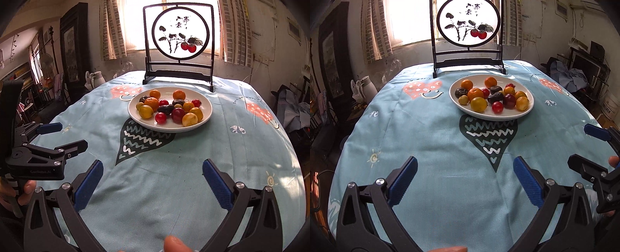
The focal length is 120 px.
Query: Estimate how far from the lens the light blue tablecloth at (x=434, y=135) is. [cm]
Result: 25.5 cm
Query: What distance separates the white plate at (x=492, y=116) from the camera in cm?
Result: 24.9 cm
Query: How far is point (x=548, y=104) from me, looking through this camera in cm?
Result: 32.8 cm
Query: Tell me how far it is between point (x=548, y=104) and the light blue tablecloth at (x=434, y=135). [cm]
Result: 36.6 cm
Query: Depth of the black-framed round painted screen at (x=468, y=23) from the viewer in cm?
Result: 41.6 cm
Query: The white jug at (x=365, y=87) — depth in cm?
Result: 68.3 cm
Query: Checking: how far is the black-framed round painted screen at (x=468, y=23) from the white plate at (x=492, y=116) in cm?
Result: 48.9 cm
